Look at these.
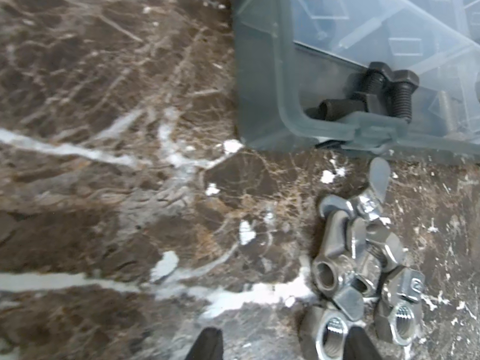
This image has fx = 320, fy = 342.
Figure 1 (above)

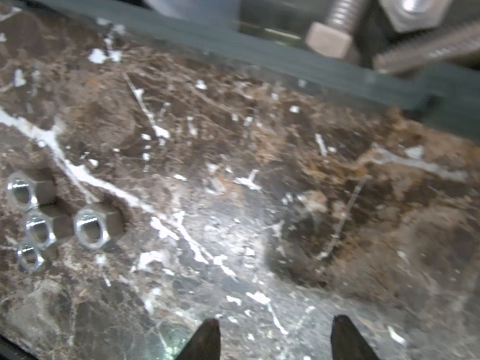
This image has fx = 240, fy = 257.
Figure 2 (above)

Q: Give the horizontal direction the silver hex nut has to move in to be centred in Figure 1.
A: left
